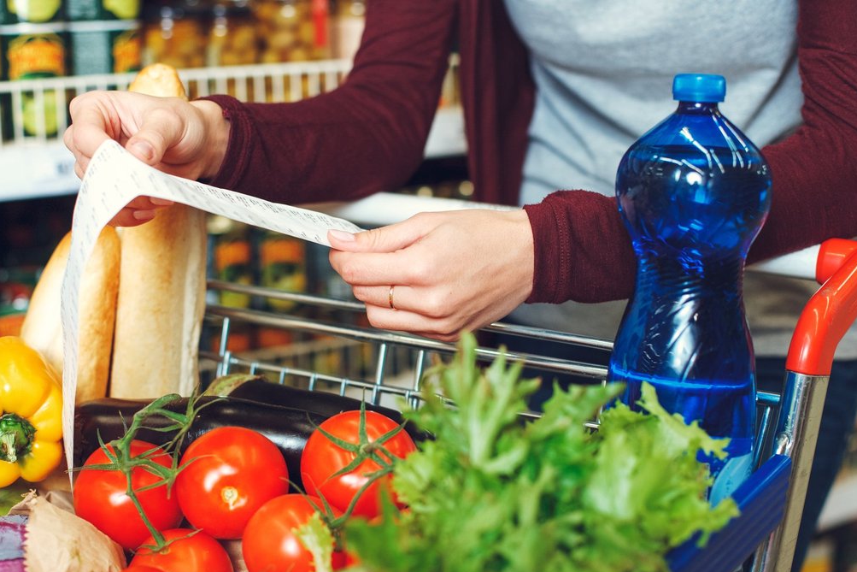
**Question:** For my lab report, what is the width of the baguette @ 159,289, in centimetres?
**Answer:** That'd be about 6.0 centimetres.

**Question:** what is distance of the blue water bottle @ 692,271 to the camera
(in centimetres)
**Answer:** Estimated at 86.8 centimetres.

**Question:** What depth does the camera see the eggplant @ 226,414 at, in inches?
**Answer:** 37.7 inches.

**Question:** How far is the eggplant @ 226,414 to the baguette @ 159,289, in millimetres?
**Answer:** Roughly 133 millimetres.

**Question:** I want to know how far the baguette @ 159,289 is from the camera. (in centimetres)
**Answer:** 104.8 centimetres, roughly.

